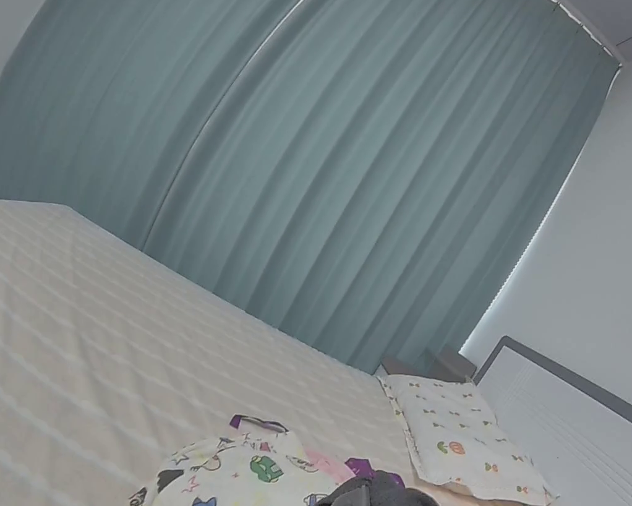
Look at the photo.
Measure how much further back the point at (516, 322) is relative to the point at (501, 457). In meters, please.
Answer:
Approximately 0.60 metres
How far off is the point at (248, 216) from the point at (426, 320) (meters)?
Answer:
Approximately 1.04 metres
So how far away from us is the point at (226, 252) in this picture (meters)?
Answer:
Approximately 1.58 metres
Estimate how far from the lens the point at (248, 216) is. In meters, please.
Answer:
Approximately 1.57 metres
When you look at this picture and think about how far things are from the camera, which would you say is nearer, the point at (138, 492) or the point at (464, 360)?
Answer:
The point at (138, 492)
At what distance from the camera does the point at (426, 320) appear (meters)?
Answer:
Approximately 1.59 metres
